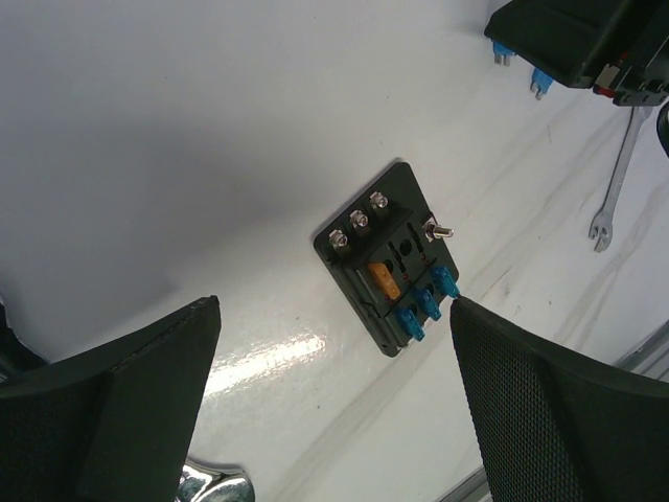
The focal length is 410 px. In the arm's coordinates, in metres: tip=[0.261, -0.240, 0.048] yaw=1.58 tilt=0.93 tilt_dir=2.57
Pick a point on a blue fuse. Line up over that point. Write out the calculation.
Blue fuse: pixel (408, 319)
Where the gripper would land: (265, 282)
Error right in the image ~ 0.063 m
Error up in the image ~ -0.023 m
Image right, in the arm's axes = (cos(yaw), sin(yaw)) = (cos(1.58), sin(1.58)) = (-0.009, 1.000)
Image up, in the arm's axes = (-sin(yaw), cos(yaw)) = (-1.000, -0.009)
Move = error right * image right + error up * image up = 0.063 * (-0.009, 1.000) + (-0.023) * (-1.000, -0.009) = (0.022, 0.063) m
Goal = tip + move = (0.261, -0.240) + (0.022, 0.063) = (0.283, -0.177) m
Length of the move = sqrt(0.022**2 + 0.063**2) = 0.067 m
Lined up before the move (within 0.02 m)? 0.067 >= 0.02, so no
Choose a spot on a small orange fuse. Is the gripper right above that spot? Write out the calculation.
Small orange fuse: pixel (382, 276)
Where the gripper would land: (265, 282)
Error right in the image ~ 0.046 m
Error up in the image ~ 0.002 m
Image right, in the arm's axes = (cos(yaw), sin(yaw)) = (cos(1.58), sin(1.58)) = (-0.009, 1.000)
Image up, in the arm's axes = (-sin(yaw), cos(yaw)) = (-1.000, -0.009)
Move = error right * image right + error up * image up = 0.046 * (-0.009, 1.000) + 0.002 * (-1.000, -0.009) = (-0.002, 0.046) m
Goal = tip + move = (0.261, -0.240) + (-0.002, 0.046) = (0.259, -0.194) m
Length of the move = sqrt((-0.002)**2 + 0.046**2) = 0.046 m
Lined up (within 0.02 m)? 0.046 >= 0.02, so no
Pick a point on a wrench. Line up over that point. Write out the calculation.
Wrench: pixel (602, 222)
Where the gripper would land: (265, 282)
Error right in the image ~ 0.330 m
Error up in the image ~ 0.014 m
Image right, in the arm's axes = (cos(yaw), sin(yaw)) = (cos(1.58), sin(1.58)) = (-0.009, 1.000)
Image up, in the arm's axes = (-sin(yaw), cos(yaw)) = (-1.000, -0.009)
Move = error right * image right + error up * image up = 0.330 * (-0.009, 1.000) + 0.014 * (-1.000, -0.009) = (-0.017, 0.330) m
Goal = tip + move = (0.261, -0.240) + (-0.017, 0.330) = (0.244, 0.090) m
Length of the move = sqrt((-0.017)**2 + 0.330**2) = 0.330 m
Lined up before the move (within 0.02 m)? 0.330 >= 0.02, so no
